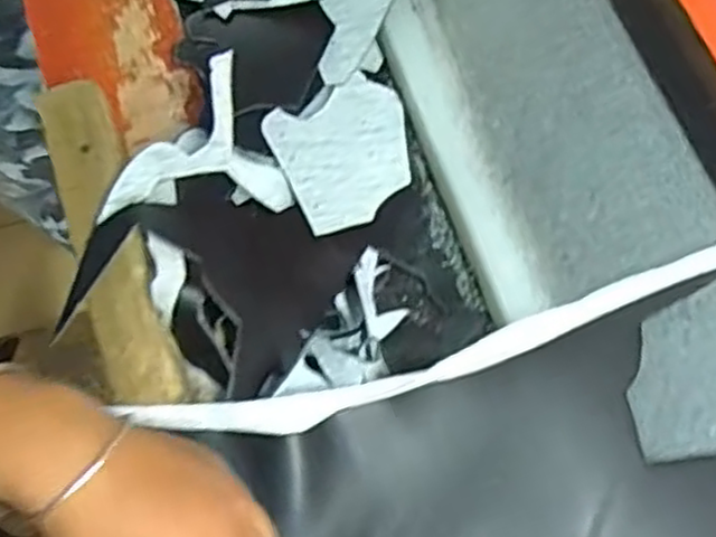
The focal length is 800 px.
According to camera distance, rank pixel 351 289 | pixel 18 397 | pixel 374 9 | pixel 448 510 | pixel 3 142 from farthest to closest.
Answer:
1. pixel 3 142
2. pixel 374 9
3. pixel 351 289
4. pixel 448 510
5. pixel 18 397

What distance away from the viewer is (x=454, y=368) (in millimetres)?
471

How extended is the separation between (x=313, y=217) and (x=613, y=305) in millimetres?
196

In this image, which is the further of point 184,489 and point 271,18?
point 271,18

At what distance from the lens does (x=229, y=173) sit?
1.661 ft

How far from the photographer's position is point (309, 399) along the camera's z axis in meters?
0.444

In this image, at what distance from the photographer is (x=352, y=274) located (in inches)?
20.28

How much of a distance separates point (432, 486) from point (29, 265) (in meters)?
1.319

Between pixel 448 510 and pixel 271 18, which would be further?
pixel 271 18

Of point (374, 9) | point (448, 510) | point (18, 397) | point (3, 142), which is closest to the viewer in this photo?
point (18, 397)

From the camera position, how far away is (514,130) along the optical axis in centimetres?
54.4

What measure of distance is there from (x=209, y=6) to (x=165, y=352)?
0.272 m

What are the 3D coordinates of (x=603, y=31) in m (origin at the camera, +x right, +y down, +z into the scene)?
(0.176, -0.170, 0.577)

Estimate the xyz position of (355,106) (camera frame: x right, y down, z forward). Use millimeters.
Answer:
(-2, -116, 578)

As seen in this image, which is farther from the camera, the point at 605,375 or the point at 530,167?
the point at 530,167

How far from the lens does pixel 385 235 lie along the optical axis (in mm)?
533

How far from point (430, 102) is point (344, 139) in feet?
0.215

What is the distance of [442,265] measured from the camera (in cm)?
54.0

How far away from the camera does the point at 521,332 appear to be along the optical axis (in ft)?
1.583

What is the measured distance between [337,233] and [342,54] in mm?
144

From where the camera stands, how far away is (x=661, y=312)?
1.621 ft

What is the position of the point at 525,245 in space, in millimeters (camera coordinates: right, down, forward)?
(106, -15, 508)

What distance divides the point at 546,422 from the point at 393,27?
0.294 m
